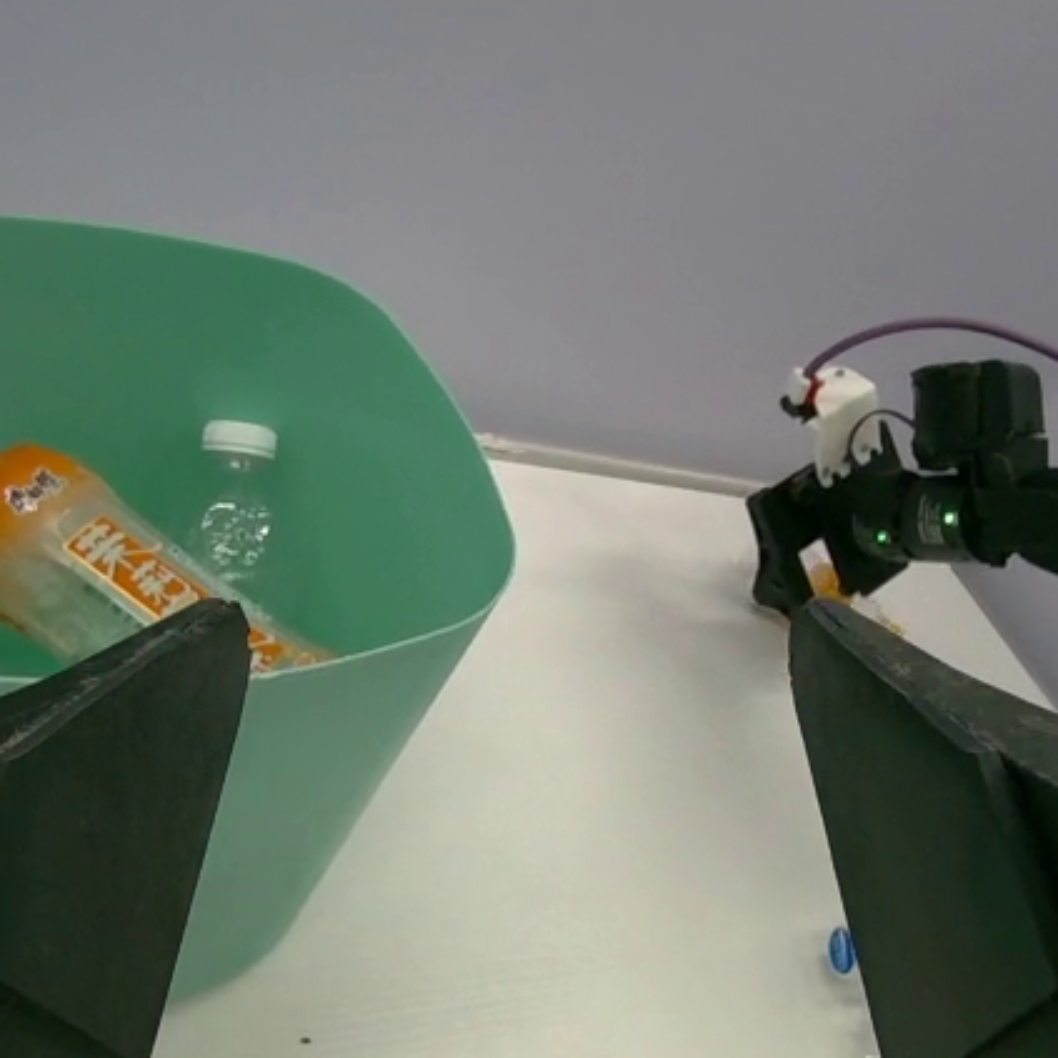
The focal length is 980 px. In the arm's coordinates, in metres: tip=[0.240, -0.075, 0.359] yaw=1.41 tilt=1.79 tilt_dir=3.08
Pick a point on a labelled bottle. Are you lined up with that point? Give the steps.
Labelled bottle: at (31, 536)
Going straight down, the gripper lands: below the image
Offset right in the image ≈ -0.119 m
Offset up in the image ≈ 0.147 m
Image right, in the arm's axes = (cos(yaw), sin(yaw)) = (cos(1.41), sin(1.41)) = (0.160, 0.987)
Image up, in the arm's axes = (-sin(yaw), cos(yaw)) = (-0.987, 0.160)
Move = offset right × image right + offset up × image up = -0.119 × (0.160, 0.987) + 0.147 × (-0.987, 0.160) = (-0.164, -0.094) m
New position = tip + move = (0.240, -0.075) + (-0.164, -0.094) = (0.076, -0.169) m
Length of the move = √((-0.164)² + (-0.094)²) = 0.189 m
Lined up (within 0.02 m)? 0.189 ≥ 0.02, so no
